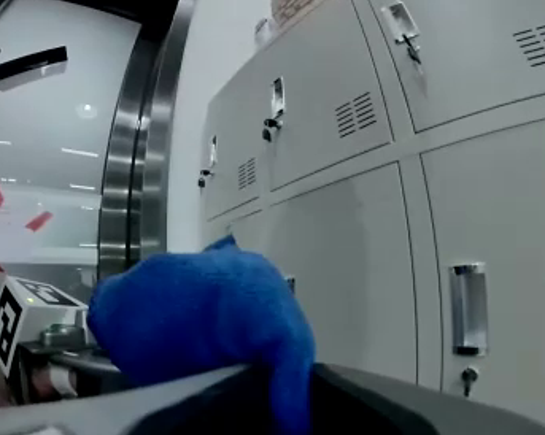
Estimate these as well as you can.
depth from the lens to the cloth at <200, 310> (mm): 96
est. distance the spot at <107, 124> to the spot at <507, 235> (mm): 1148
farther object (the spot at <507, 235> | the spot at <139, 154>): spot at <139, 154>
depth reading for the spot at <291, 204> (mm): 449
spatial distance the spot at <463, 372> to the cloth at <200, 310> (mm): 303
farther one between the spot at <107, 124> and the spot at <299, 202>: spot at <107, 124>
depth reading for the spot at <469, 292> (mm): 213
